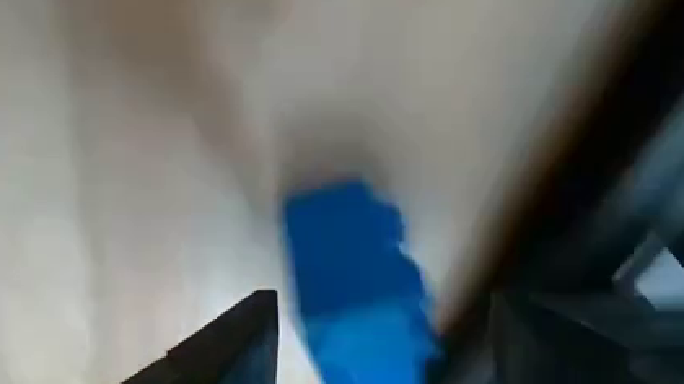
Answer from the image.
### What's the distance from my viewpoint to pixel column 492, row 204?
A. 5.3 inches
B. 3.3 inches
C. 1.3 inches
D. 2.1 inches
A

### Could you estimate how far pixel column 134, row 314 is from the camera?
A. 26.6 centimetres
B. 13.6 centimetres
B

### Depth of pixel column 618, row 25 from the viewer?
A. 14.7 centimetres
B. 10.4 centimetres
B

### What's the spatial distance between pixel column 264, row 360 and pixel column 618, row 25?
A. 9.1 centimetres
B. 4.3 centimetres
A

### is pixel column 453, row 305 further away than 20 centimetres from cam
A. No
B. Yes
A

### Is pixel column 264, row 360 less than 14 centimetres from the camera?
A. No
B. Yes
B

